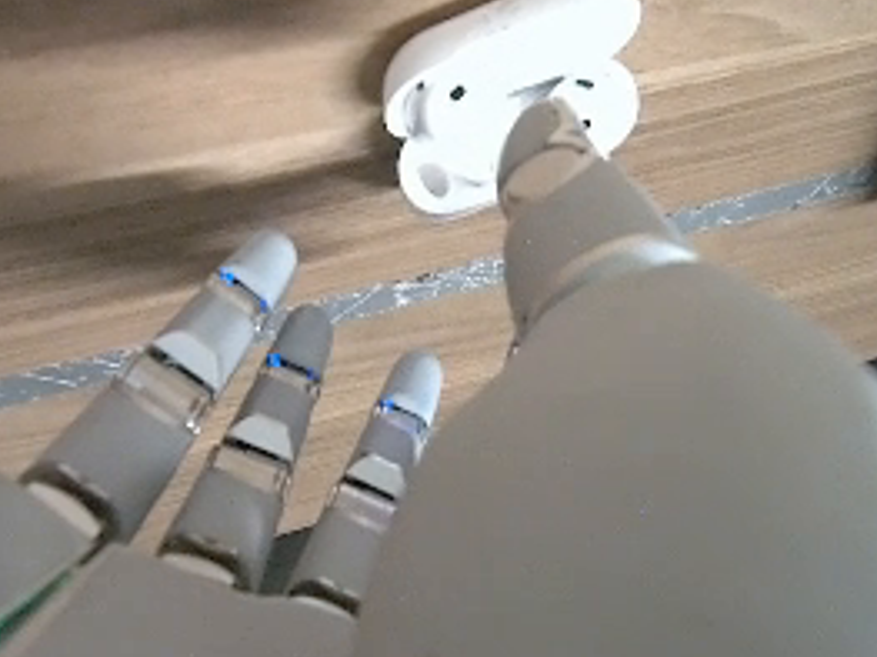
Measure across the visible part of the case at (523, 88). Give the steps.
Real size ≈ 5.6 cm
Endpoints: (403, 142), (628, 42)
Size in pixels = √((628 − 403)² + (142 − 42)²) = 246 px
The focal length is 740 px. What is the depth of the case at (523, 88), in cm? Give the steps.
Distance from the camera = focal length × real size / size in pixels = 740 × 5.6 / 246 = 16.8 cm
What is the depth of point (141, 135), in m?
0.172
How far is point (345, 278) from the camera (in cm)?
25.1
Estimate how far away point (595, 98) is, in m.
0.174
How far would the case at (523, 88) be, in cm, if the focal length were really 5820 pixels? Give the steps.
Distance from the camera = focal length × real size / size in pixels = 5820 × 5.6 / 246 = 132.5 cm
